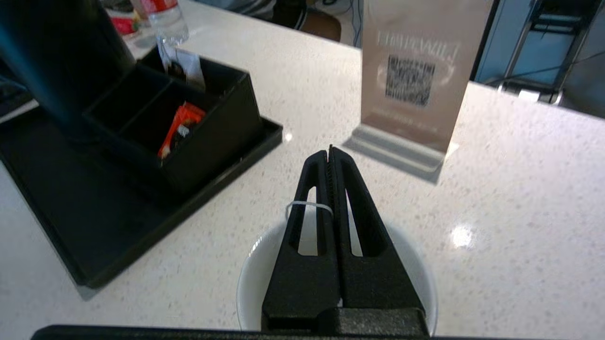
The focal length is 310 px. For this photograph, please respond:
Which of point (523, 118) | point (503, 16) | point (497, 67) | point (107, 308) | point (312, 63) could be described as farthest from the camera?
point (497, 67)

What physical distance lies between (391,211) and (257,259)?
0.550 ft

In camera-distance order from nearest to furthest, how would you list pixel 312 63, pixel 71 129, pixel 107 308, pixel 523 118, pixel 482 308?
pixel 482 308 < pixel 107 308 < pixel 523 118 < pixel 71 129 < pixel 312 63

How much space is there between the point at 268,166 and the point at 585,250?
11.20 inches

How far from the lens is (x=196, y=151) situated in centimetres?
27.8

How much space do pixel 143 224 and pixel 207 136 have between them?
10.8 centimetres

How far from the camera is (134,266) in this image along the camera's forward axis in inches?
10.66

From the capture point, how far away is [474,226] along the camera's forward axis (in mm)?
260

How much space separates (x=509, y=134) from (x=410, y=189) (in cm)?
13.5

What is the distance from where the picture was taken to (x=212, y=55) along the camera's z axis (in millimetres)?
544

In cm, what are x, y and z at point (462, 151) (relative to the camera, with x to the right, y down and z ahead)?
(16.6, -2.2, 32.1)

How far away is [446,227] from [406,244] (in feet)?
0.454

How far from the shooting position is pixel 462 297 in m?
0.223

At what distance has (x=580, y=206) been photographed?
260 millimetres

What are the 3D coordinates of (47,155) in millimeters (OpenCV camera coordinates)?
(-335, -21, 394)

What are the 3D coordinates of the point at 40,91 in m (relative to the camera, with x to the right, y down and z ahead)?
(-0.310, -0.094, 0.354)

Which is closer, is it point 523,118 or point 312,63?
point 523,118

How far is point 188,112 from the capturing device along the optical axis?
31.8cm

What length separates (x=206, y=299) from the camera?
0.244 metres

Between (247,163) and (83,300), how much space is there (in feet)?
0.611

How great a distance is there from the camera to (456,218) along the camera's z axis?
0.269 m

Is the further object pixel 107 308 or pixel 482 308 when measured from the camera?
pixel 107 308

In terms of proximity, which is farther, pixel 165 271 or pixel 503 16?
pixel 503 16
